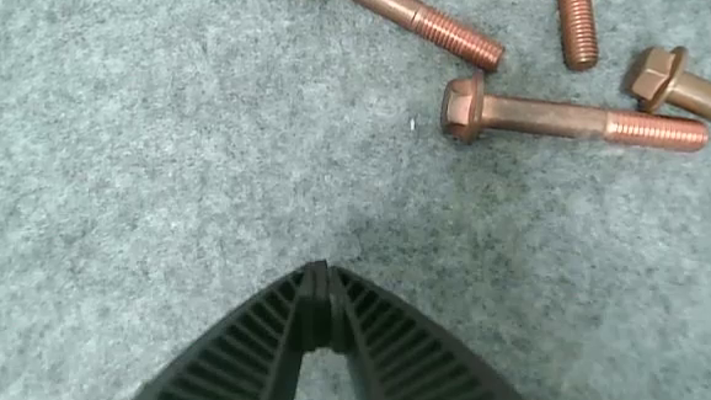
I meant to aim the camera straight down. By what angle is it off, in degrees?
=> 16
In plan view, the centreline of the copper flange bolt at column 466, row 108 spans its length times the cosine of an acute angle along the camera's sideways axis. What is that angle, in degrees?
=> 3
